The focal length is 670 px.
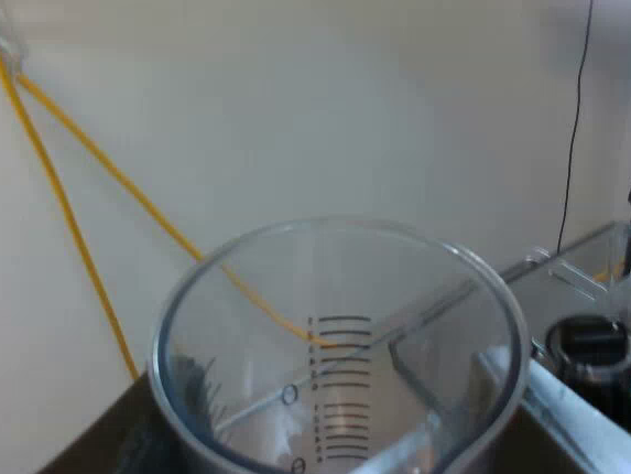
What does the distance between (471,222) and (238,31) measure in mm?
462

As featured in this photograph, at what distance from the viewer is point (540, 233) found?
110.6cm

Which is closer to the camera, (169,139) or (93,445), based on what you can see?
(93,445)

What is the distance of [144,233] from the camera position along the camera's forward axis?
881 mm

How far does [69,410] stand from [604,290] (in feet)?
2.469

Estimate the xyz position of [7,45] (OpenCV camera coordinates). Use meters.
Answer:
(-0.342, -0.212, 0.755)

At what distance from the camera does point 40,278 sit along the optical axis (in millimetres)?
815

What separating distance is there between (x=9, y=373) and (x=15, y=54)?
381 millimetres

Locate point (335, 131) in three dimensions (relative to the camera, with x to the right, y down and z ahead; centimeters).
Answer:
(2.7, -14.2, 90.3)

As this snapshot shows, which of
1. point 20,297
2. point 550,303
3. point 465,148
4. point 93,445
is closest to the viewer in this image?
point 93,445

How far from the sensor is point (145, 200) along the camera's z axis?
85.8 centimetres

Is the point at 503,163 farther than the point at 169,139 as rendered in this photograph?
Yes

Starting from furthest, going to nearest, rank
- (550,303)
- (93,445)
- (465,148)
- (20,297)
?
1. (465,148)
2. (20,297)
3. (550,303)
4. (93,445)

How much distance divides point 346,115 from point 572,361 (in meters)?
0.685

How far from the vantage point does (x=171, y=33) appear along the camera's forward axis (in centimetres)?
80.8

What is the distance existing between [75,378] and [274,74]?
472 millimetres

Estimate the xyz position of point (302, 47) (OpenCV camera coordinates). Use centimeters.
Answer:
(-1.6, -23.5, 84.0)

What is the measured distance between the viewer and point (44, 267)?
32.07 inches

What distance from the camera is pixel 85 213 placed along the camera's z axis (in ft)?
2.751

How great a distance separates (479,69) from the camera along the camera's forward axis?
0.922 m

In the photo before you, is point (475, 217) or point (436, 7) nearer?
point (436, 7)

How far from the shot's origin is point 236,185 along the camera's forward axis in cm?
90.7

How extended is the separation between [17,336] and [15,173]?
0.202 metres
